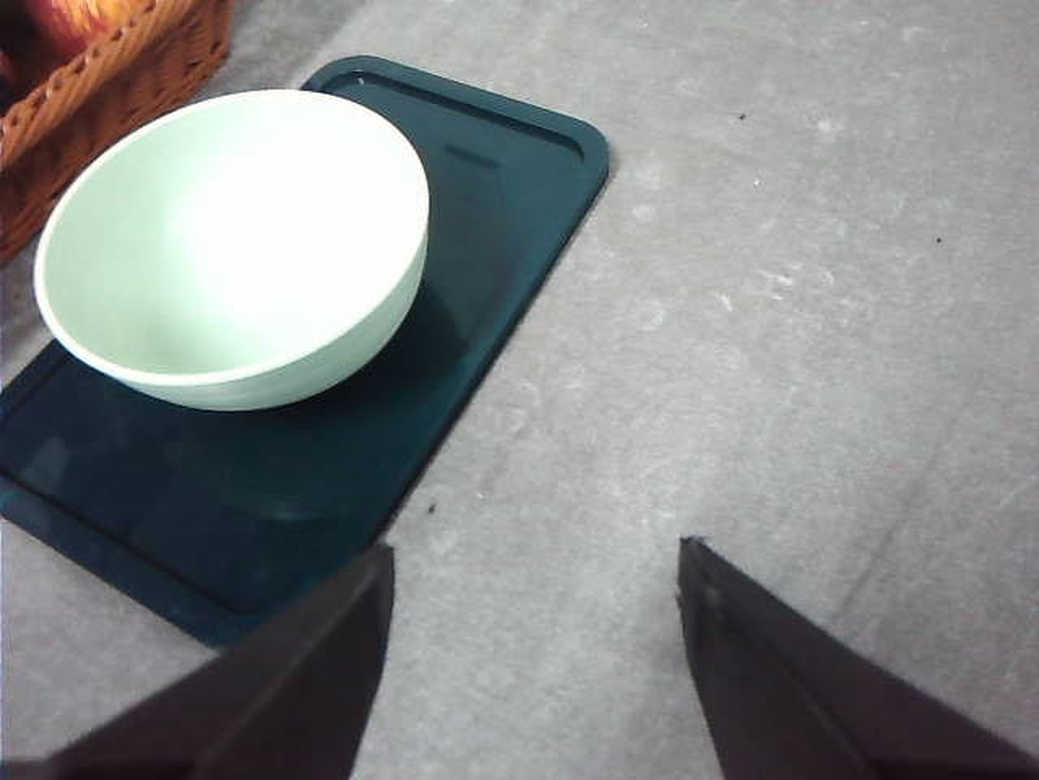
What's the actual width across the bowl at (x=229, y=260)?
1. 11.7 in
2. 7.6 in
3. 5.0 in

3.

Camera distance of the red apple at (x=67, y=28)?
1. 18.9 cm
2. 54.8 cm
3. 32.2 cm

3.

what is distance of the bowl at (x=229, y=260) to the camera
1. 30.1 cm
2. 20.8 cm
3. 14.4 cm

1.

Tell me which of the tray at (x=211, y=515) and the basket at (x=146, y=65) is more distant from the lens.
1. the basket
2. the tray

1.

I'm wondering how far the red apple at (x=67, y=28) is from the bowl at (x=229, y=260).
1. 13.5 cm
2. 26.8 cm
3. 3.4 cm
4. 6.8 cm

1.

